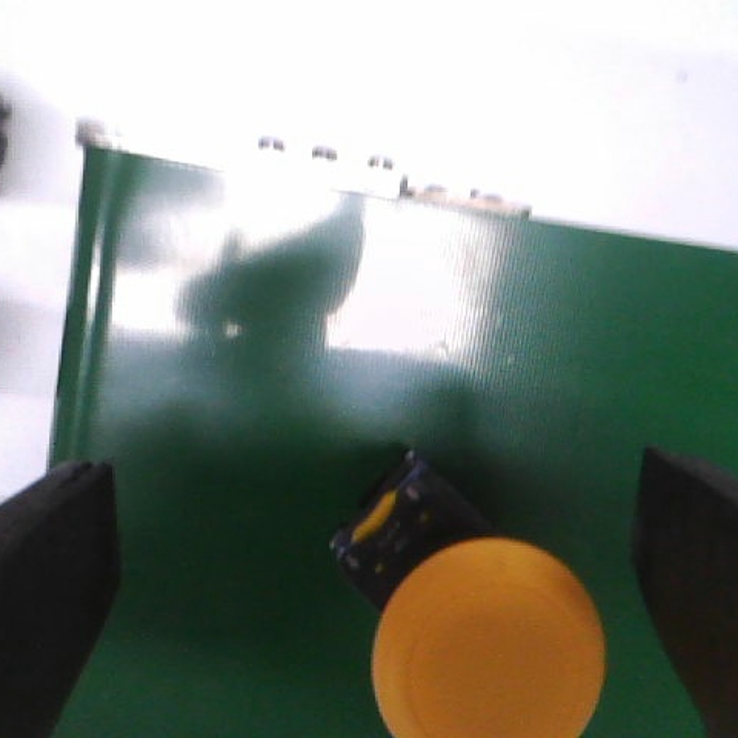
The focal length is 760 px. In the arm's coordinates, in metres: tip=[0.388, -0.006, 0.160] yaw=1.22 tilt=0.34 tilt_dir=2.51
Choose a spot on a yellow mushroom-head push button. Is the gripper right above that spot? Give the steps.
Yellow mushroom-head push button: at (483, 637)
Going straight down, the gripper lands at: (336, 458)
Error right in the image: about 0.015 m
Error up in the image: about -0.008 m
Image right, in the arm's axes = (cos(yaw), sin(yaw)) = (cos(1.22), sin(1.22)) = (0.344, 0.939)
Image up, in the arm's axes = (-sin(yaw), cos(yaw)) = (-0.939, 0.344)
Move = error right * image right + error up * image up = 0.015 * (0.344, 0.939) + (-0.008) * (-0.939, 0.344) = (0.013, 0.011) m
New position = tip + move = (0.388, -0.006) + (0.013, 0.011) = (0.401, 0.005) m
Distance to move = sqrt(0.013^2 + 0.011^2) = 0.017 m
Lined up (within 0.02 m)? 0.017 < 0.02, so yes
